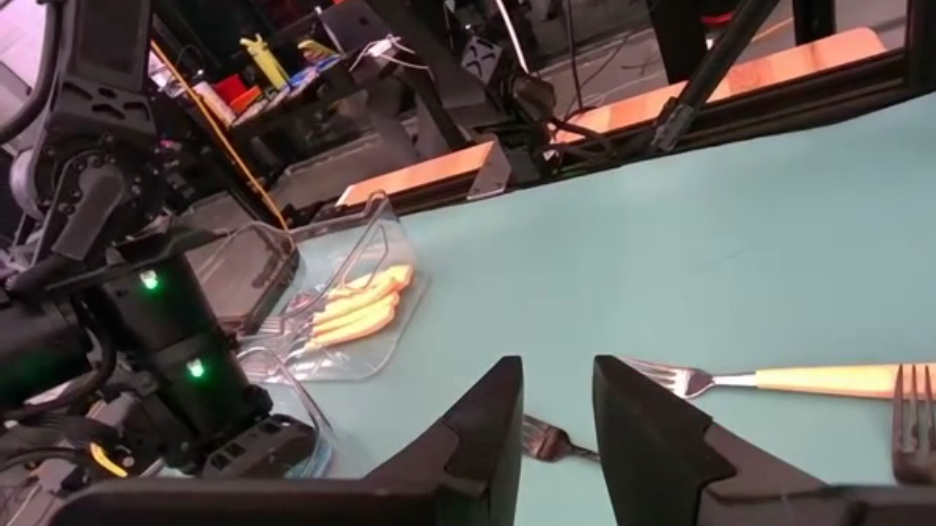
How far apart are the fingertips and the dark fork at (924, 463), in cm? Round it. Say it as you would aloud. Twenty-four centimetres.
